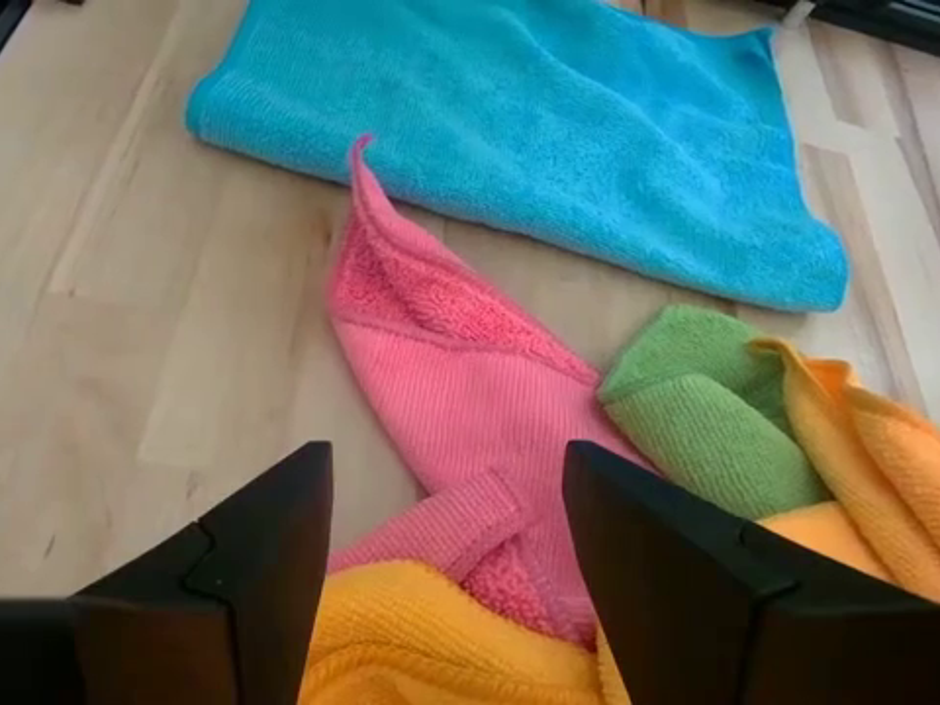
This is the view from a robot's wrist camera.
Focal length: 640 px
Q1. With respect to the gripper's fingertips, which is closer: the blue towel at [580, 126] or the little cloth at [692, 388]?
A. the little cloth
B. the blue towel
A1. A.

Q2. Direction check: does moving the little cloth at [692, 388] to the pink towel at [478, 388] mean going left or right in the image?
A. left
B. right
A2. A.

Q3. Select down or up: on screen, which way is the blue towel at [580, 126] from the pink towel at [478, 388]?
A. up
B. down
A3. A.

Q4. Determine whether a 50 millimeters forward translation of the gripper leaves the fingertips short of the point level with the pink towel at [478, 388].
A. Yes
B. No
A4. A.

